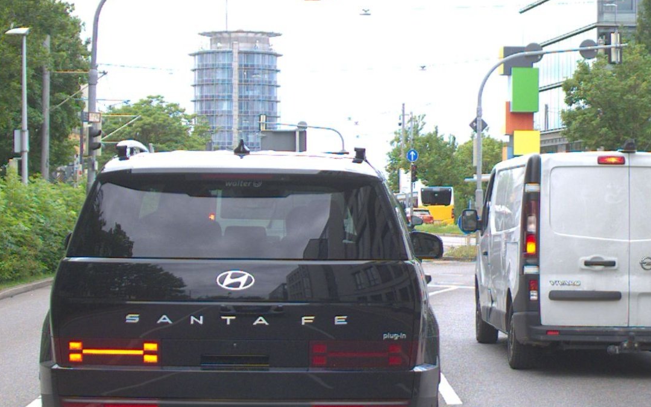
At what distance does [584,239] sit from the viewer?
17.3 m

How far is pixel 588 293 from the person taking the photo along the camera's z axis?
17.2 metres

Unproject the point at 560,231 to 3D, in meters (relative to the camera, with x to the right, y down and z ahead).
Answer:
(1.97, 0.23, 17.32)

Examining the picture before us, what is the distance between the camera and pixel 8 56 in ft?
215

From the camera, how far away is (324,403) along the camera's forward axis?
28.8ft

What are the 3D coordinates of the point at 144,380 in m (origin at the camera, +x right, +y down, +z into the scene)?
(-0.76, 0.74, 8.70)

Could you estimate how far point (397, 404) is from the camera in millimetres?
8740

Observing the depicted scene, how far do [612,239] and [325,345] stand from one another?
882 centimetres

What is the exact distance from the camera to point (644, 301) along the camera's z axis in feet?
56.6

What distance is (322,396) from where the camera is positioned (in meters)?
8.66

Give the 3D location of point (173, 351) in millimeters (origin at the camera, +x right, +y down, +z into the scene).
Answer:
(-640, 620, 8742)

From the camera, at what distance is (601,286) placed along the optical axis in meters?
17.3

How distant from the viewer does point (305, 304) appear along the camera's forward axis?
8.70 m
